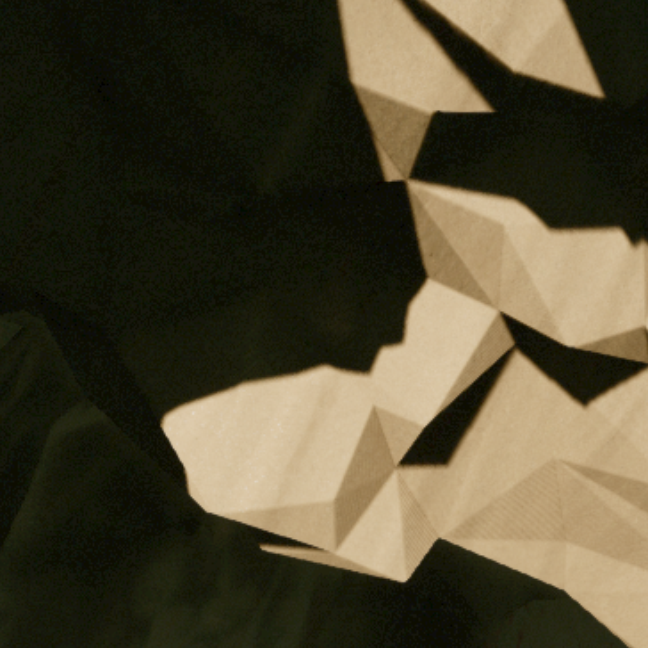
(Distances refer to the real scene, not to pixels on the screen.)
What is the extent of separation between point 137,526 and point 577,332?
8.80 meters

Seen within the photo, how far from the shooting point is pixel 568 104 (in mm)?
2742

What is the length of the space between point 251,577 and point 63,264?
26.6 feet

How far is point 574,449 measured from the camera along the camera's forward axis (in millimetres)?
4116

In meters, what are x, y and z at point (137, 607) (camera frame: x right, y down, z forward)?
(-2.92, 4.49, 10.44)

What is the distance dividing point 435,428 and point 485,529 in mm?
1041

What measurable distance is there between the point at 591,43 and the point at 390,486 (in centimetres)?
322

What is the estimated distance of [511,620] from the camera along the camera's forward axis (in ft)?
60.5

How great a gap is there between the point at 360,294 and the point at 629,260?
174 centimetres

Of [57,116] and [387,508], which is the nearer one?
[57,116]

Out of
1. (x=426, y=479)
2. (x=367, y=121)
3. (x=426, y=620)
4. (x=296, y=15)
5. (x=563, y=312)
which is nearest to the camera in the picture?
(x=296, y=15)

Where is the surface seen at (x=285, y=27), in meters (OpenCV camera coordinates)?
(-0.20, -1.57, 2.87)

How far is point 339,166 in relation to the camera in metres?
3.16

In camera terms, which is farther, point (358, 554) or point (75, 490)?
point (75, 490)

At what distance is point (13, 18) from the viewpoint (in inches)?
140

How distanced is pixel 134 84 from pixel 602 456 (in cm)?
403

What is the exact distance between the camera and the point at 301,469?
4086mm

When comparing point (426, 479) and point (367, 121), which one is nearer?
point (367, 121)

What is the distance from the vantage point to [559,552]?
468cm

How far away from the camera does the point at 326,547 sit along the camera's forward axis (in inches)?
169

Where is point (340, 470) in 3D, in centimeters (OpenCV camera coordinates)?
(14, 97, 409)

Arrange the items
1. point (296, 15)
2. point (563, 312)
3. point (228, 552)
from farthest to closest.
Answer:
point (228, 552)
point (563, 312)
point (296, 15)

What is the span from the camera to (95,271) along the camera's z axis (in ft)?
13.4
